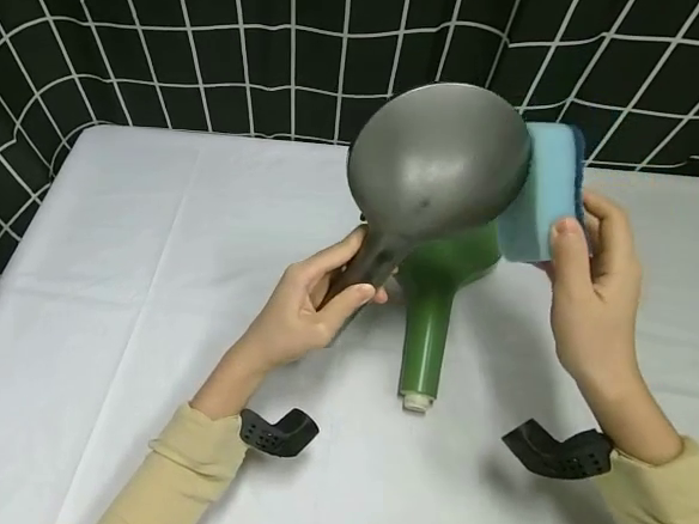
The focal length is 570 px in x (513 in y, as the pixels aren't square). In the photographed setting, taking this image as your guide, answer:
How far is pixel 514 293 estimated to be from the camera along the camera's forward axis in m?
0.593

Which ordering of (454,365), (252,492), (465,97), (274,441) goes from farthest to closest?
1. (454,365)
2. (252,492)
3. (274,441)
4. (465,97)

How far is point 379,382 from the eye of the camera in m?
0.529

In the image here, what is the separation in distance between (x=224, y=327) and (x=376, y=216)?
0.730 feet

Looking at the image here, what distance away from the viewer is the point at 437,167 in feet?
1.267

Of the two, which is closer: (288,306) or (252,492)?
(288,306)

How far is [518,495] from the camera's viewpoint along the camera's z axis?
49.0 centimetres

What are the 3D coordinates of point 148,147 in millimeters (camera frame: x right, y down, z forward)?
(-245, -157, 663)

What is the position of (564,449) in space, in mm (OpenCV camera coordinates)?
(133, 132, 406)

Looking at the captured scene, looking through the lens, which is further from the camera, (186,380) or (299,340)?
(186,380)

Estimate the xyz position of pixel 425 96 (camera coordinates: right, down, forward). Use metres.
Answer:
(0.047, -0.116, 0.371)

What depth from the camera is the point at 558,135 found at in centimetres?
39.4

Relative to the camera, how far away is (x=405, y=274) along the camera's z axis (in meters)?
0.551

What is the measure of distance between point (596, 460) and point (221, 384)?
24.3cm

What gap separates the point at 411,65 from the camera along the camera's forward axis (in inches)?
22.83

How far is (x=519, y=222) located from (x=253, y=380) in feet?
0.724

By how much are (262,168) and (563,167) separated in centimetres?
35.6

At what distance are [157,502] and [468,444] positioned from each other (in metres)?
0.258

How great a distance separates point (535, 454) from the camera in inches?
15.97

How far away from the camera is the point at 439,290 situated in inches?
21.46

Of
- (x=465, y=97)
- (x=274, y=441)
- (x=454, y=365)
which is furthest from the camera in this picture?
(x=454, y=365)

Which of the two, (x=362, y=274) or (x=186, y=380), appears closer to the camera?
(x=362, y=274)

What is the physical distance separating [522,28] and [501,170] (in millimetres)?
216
